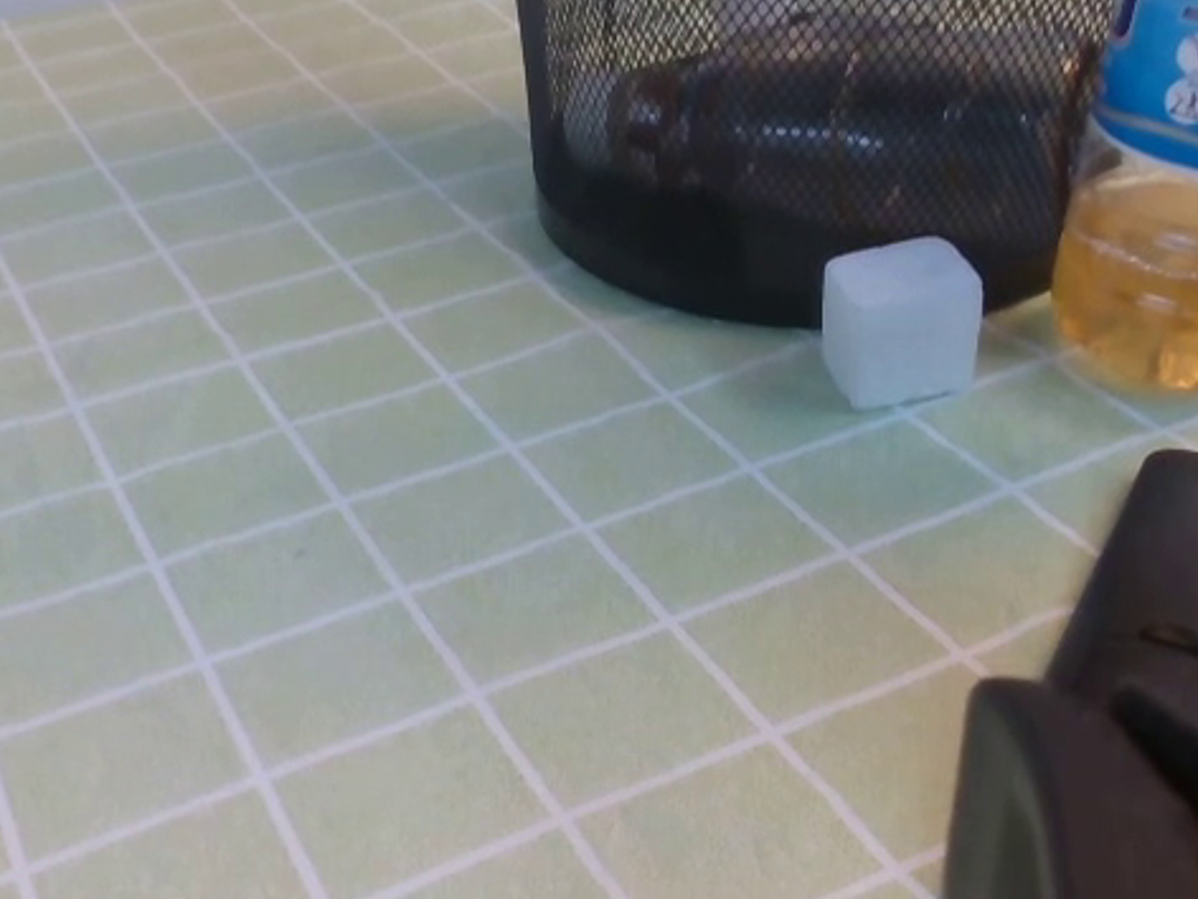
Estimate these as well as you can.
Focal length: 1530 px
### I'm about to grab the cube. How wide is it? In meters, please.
0.039

